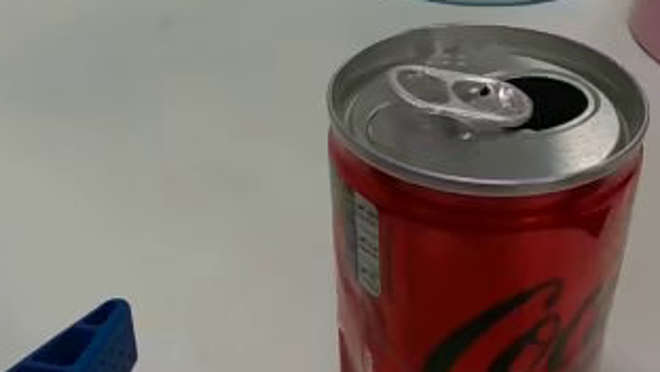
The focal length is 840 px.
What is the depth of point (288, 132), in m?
0.315
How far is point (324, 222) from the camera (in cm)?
26.8
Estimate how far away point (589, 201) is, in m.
0.121
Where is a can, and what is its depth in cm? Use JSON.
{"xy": [479, 222], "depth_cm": 11.8}
